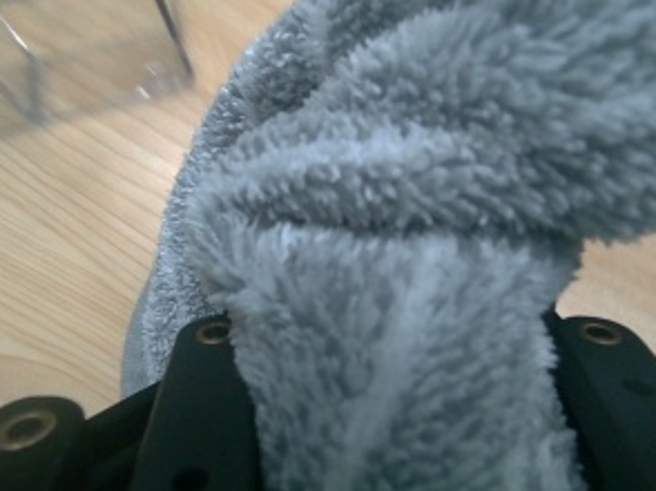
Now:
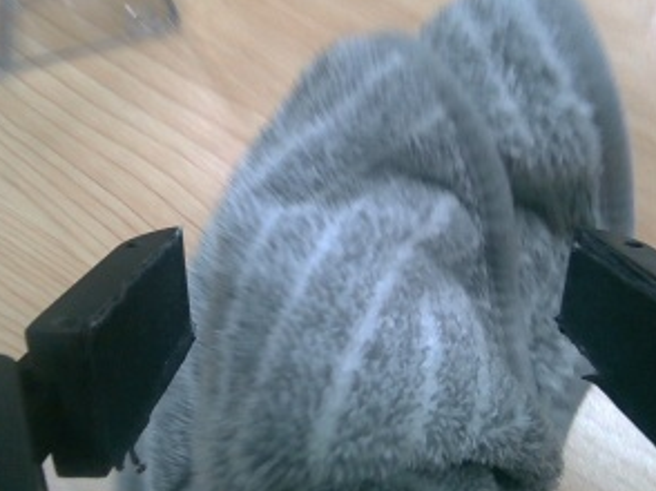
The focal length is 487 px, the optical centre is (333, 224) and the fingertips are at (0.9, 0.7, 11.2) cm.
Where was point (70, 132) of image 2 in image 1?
[98, 179]
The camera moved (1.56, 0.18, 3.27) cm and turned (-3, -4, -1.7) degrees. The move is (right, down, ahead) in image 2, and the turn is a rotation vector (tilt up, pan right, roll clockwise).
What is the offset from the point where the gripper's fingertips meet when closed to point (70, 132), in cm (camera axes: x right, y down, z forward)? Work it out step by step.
Match in image 1: (98, 179)
Lens distortion: small
With the camera's turn undone = (98, 179) rotated by (3, 4, 1.7) degrees = (139, 149)
Parallax in x = 139 − 70 = 69 px
Pixels from centre = 139 − 333 = -194 px
Depth = (focal length × move right − pixels from centre × move ahead) ÷ parallax = (487 × 1.56 − (-194) × 3.27) ÷ 69 = (759.72 − (-634.38)) ÷ 69 = 1394.1 ÷ 69 = 20.2 cm
Right of the camera = (x − centre x) × depth ÷ focal length = (70 − 333) × 20.2 ÷ 487 = -10.9 cm
Down from the camera = (y − centre y) × depth ÷ focal length = (132 − 224) × 20.2 ÷ 487 = -3.8 cm
From the fingertips = (right, down, depth) − fingertips = (-10.9, -3.8, 20.2) − (0.9, 0.7, 11.2) = (-11.8, -4.5, 9.0) cm
Would the fingertips close on that exact spot? no
